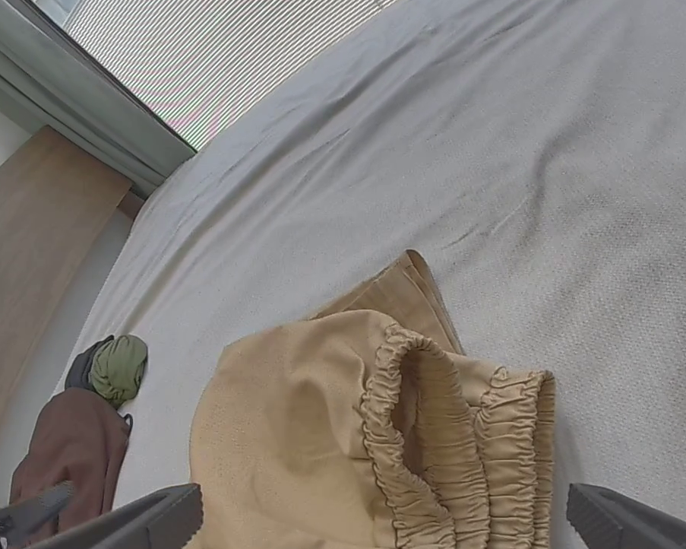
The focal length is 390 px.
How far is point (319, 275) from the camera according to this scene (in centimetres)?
35.8

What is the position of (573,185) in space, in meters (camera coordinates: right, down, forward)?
(0.146, -0.058, 0.223)

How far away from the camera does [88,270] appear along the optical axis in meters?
1.16

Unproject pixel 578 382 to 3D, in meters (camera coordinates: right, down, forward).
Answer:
(0.110, 0.051, 0.161)

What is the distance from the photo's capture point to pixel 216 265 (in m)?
0.54

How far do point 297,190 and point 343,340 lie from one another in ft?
1.06

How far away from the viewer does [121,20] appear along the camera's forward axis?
1065 millimetres

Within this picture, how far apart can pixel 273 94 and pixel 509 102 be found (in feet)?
2.97

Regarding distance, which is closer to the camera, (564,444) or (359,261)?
(564,444)

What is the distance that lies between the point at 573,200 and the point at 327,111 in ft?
1.57

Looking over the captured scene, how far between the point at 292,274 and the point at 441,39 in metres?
0.41

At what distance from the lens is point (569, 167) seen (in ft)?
0.77

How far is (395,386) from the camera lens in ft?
0.49

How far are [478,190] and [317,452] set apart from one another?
0.21 meters

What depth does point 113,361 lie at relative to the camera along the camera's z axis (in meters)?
0.52

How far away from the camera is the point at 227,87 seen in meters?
1.25

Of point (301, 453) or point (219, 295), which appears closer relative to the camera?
point (301, 453)

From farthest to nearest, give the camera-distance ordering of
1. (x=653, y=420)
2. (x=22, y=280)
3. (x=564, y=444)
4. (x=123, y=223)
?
(x=123, y=223) → (x=22, y=280) → (x=564, y=444) → (x=653, y=420)

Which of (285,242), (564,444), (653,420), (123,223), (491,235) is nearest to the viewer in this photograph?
(653,420)

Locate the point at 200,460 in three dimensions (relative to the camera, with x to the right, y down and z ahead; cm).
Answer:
(-9.4, 11.8, 23.4)

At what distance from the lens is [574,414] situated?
6.10 inches

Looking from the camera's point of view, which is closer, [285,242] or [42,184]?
[285,242]

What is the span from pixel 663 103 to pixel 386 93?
0.36 metres
